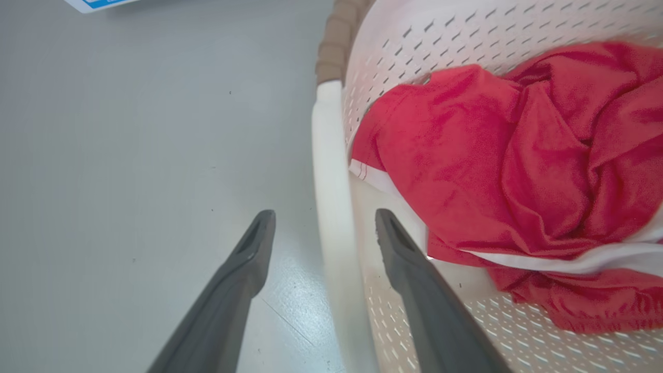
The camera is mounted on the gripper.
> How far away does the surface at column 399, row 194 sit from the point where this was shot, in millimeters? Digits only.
212
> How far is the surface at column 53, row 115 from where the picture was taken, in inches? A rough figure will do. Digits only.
9
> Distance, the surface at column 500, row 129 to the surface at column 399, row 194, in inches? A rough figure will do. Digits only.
4
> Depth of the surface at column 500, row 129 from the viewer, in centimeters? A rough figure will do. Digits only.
19
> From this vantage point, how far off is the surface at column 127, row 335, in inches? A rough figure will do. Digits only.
10
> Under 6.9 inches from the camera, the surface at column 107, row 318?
No.
